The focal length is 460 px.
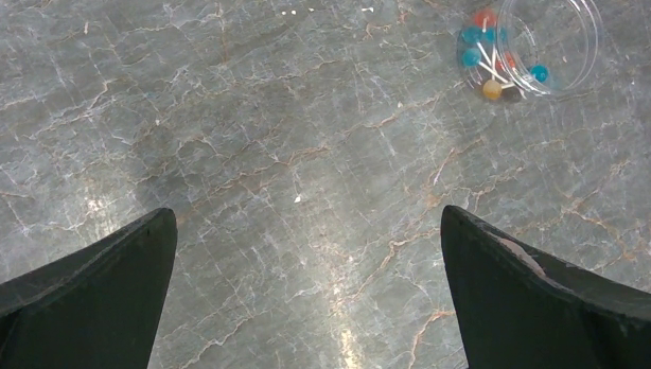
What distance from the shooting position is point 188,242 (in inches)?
11.71

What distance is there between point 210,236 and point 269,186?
0.170 ft

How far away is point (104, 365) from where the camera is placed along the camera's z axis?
98 millimetres

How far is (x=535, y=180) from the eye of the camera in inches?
15.24

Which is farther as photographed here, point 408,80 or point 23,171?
point 408,80

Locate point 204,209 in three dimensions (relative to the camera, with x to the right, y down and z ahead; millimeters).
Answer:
(-80, 16, 300)

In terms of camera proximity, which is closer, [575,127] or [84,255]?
[84,255]

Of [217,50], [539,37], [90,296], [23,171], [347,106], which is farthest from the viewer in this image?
[539,37]

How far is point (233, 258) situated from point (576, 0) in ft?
1.200

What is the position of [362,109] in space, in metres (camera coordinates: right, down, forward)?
(0.027, -0.055, 0.336)

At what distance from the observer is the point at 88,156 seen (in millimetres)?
277

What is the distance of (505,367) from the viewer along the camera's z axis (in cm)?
10.3

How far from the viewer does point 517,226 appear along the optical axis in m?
0.381

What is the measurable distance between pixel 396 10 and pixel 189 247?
229 mm

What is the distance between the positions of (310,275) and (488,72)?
0.704 feet

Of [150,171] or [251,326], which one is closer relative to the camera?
[150,171]

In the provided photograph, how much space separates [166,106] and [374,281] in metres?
0.190

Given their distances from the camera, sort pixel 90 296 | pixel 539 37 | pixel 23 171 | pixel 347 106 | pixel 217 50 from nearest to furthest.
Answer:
pixel 90 296, pixel 23 171, pixel 217 50, pixel 347 106, pixel 539 37

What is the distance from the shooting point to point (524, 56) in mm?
383

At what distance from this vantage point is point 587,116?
1.329ft

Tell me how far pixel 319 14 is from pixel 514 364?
0.919ft

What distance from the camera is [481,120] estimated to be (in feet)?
1.212

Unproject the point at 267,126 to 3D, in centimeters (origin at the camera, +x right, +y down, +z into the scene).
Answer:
(-4.0, -4.0, 31.3)
